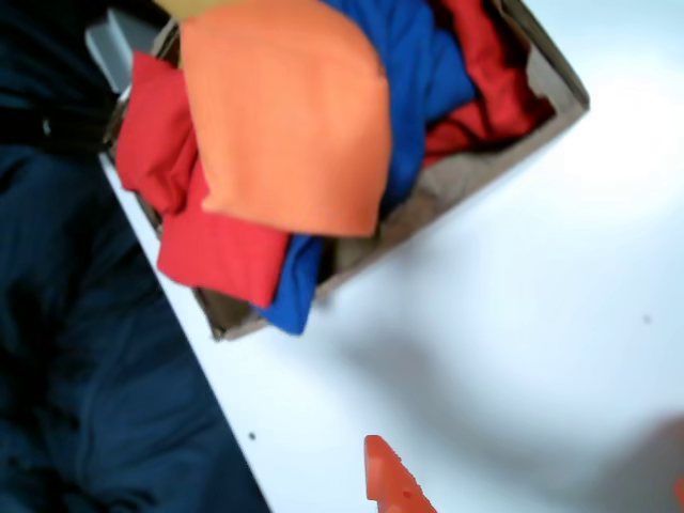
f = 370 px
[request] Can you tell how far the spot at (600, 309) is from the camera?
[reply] 19.2 centimetres
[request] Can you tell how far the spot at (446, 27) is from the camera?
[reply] 14.2 centimetres
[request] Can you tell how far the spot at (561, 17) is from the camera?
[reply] 18.0 centimetres
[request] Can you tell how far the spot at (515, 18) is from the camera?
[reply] 12.2 centimetres
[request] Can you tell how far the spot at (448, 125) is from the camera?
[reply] 16.2 centimetres
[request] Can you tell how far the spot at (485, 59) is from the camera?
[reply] 13.8 centimetres
